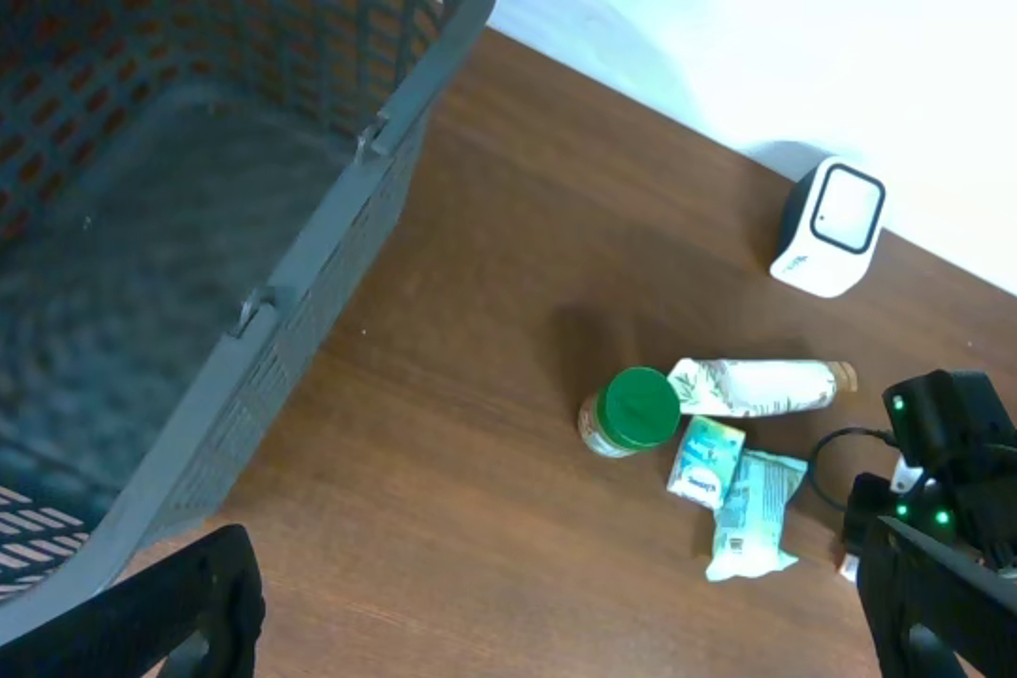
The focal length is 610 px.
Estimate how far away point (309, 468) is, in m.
0.50
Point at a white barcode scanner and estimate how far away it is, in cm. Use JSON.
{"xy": [839, 196], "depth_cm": 64.4}
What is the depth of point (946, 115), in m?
0.61
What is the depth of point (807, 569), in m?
0.58
